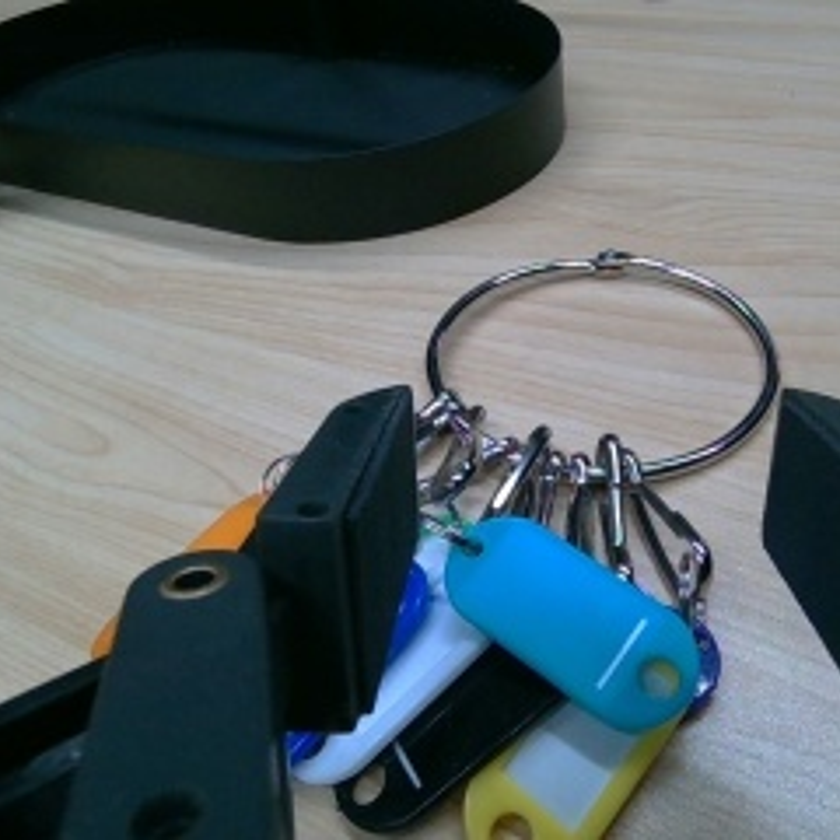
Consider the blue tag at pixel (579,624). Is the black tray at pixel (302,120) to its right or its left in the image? left
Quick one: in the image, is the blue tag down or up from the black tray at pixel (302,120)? down
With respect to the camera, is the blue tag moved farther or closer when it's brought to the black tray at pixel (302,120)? farther
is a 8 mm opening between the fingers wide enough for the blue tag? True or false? false
